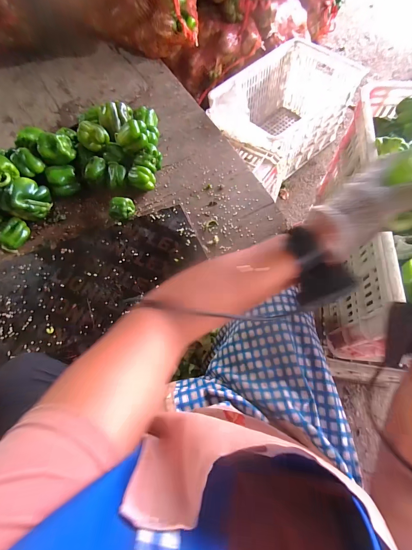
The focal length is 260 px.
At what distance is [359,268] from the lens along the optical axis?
48.1cm

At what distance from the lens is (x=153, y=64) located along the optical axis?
36.69 inches

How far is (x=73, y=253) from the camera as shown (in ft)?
2.131

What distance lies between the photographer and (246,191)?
70.1cm

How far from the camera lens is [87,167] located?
0.687m

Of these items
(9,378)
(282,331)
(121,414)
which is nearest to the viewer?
(121,414)

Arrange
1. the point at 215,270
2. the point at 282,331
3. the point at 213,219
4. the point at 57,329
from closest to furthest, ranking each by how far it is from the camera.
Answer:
the point at 215,270 < the point at 282,331 < the point at 57,329 < the point at 213,219

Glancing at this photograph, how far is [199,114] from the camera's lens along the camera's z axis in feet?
2.677

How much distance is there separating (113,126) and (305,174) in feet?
2.627

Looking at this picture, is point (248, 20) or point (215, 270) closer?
point (215, 270)

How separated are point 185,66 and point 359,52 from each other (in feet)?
3.206

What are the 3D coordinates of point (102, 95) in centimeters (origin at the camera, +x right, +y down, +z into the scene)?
(-34.2, -59.0, 85.6)

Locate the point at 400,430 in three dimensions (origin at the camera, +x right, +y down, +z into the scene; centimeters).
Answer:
(21.2, 17.0, 28.5)

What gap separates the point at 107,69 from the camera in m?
0.935

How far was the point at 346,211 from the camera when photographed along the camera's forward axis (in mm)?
278

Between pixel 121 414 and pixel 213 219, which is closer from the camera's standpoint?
pixel 121 414

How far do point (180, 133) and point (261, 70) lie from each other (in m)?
0.551

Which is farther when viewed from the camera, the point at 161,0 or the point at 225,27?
the point at 225,27

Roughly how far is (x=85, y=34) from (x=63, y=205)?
0.751 metres

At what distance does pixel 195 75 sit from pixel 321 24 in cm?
82.7

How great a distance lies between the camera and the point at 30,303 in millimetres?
610

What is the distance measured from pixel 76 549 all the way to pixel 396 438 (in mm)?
318

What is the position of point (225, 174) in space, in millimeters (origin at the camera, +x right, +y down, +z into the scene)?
(55, -279, 724)
